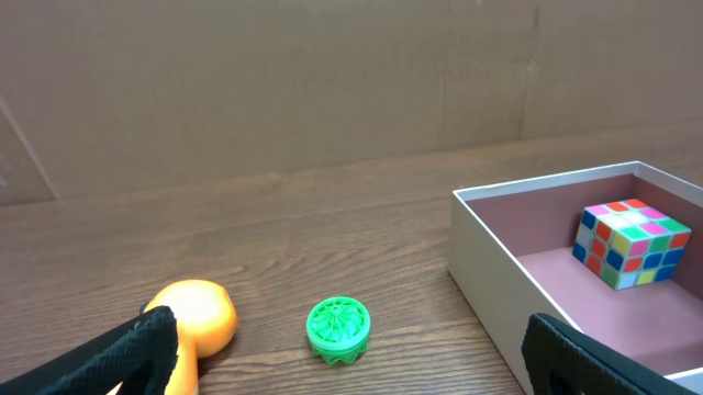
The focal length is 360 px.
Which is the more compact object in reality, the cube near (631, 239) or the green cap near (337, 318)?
The green cap
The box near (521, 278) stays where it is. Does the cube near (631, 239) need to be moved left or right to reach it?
Left
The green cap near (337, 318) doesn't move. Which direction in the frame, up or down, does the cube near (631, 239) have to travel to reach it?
Down
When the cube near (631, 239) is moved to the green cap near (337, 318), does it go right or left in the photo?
Left
